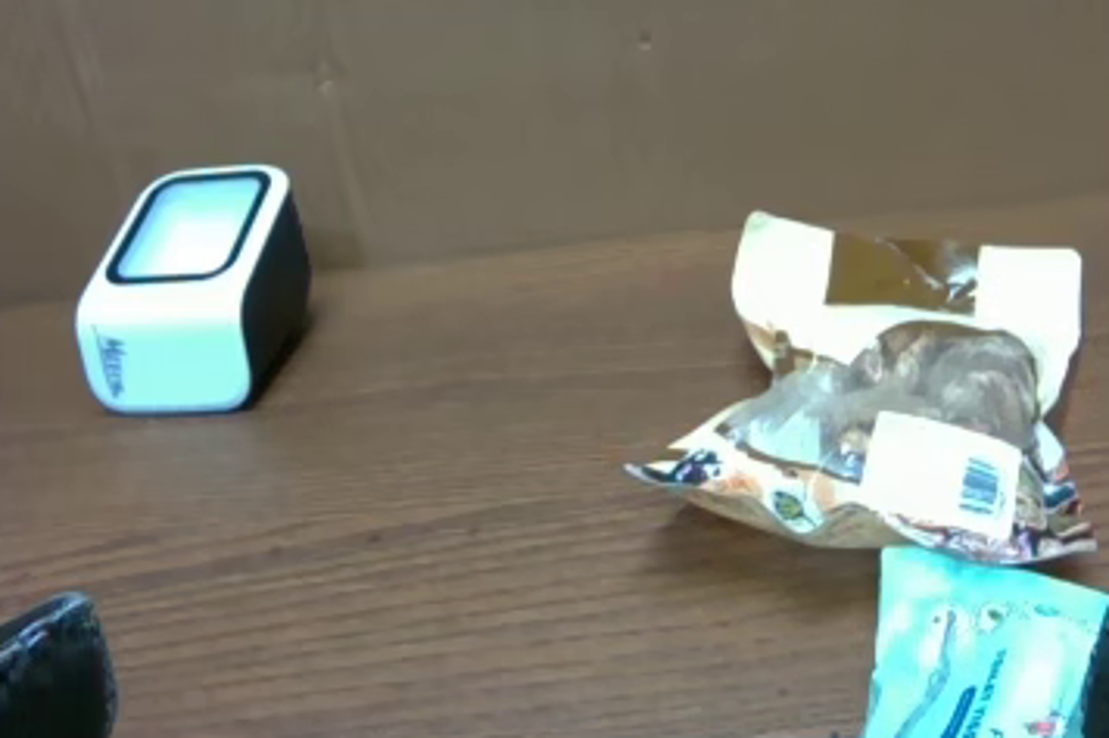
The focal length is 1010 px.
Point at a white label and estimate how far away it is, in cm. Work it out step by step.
Location: (945, 468)
Opposite edges: (868, 457), (1014, 493)
Span in the image = √((1014 - 868)² + (493 - 457)²) = 150 px
True span ≈ 4.8 cm
Depth = focal length × true span / span in the image = 1010 × 4.8 / 150 = 32.3 cm
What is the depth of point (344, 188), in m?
0.64
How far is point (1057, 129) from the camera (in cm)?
61.3
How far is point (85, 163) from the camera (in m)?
0.64
